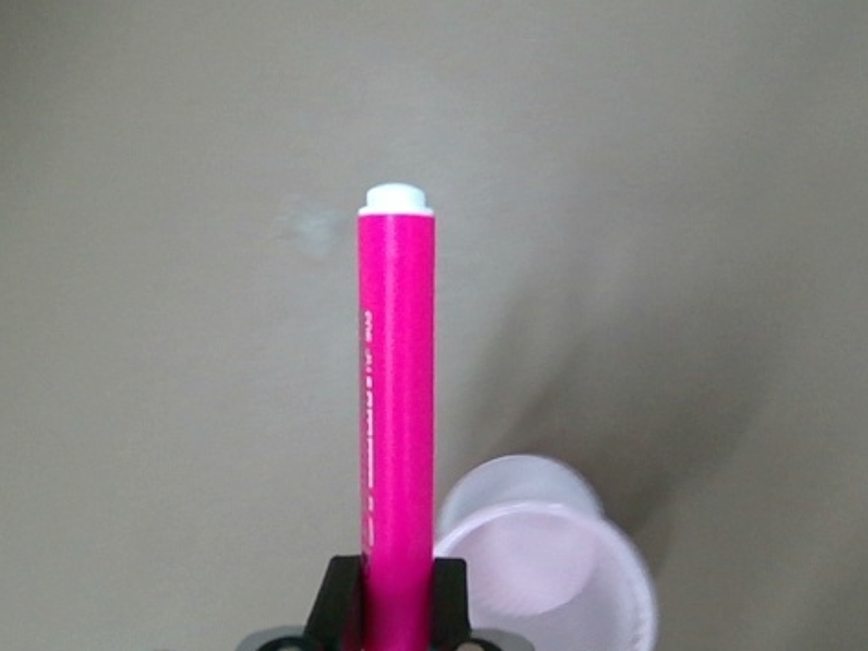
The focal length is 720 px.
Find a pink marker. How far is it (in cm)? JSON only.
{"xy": [395, 222], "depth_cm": 12.9}
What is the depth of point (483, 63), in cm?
33.9
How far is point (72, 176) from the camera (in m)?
0.36
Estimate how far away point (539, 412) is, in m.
0.35
